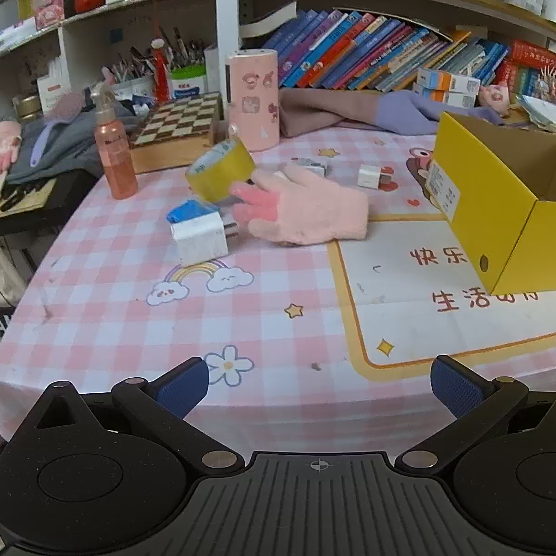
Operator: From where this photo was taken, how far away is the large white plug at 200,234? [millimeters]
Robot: About 308 mm.
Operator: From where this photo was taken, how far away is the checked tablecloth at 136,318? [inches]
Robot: Its depth is about 11.0 in.
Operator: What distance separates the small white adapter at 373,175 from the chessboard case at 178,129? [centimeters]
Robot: Best guess: 31.8 cm.
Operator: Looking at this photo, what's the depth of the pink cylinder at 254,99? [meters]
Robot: That's 0.457 m.
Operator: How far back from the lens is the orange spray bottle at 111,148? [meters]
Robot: 0.361 m, roughly.
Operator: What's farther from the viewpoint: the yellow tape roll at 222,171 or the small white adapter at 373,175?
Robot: It's the small white adapter.
